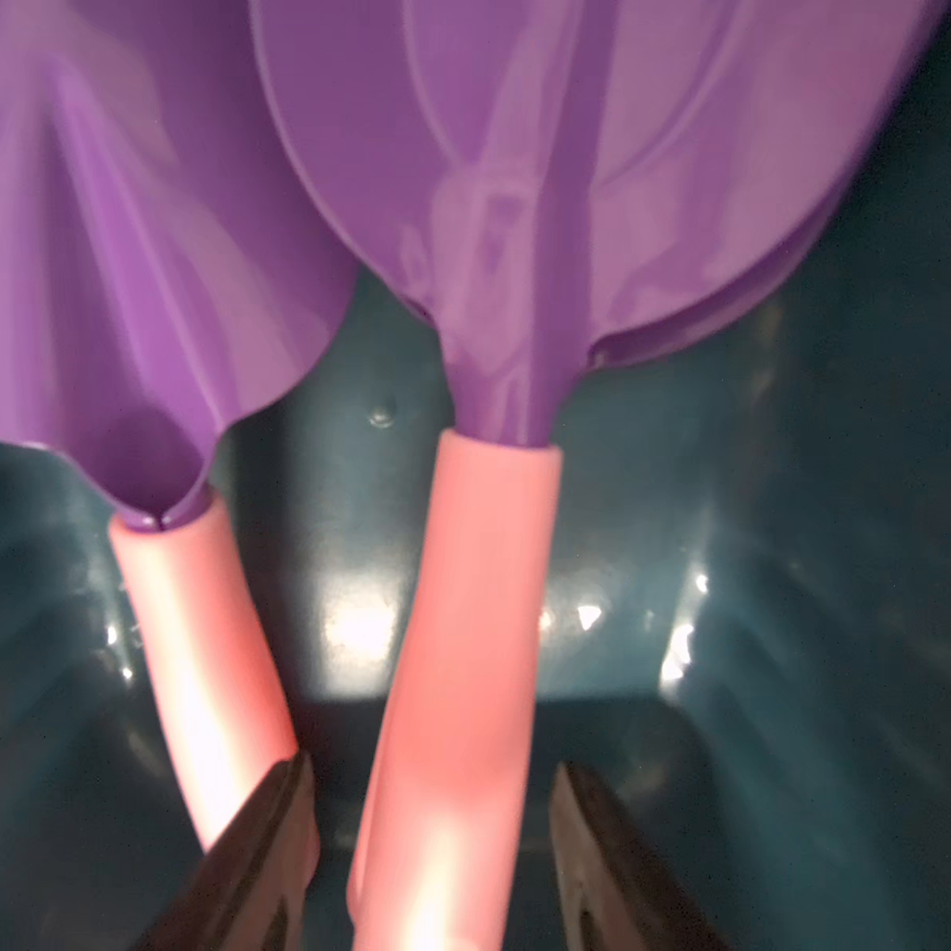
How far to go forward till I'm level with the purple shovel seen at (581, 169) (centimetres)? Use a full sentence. To be level with the purple shovel seen at (581, 169), the gripper must still advance 1.3 cm.
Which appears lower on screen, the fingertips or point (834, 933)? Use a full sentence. In the image, point (834, 933) appears lower than the fingertips.
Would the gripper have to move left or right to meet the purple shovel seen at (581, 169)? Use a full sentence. To bring the tool in line with the purple shovel seen at (581, 169), nudge it right.
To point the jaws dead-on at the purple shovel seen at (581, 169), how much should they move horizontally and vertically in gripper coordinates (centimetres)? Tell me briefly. Shift 1.8 cm to the right and 9.0 cm up.
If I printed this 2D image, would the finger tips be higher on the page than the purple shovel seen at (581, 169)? No.
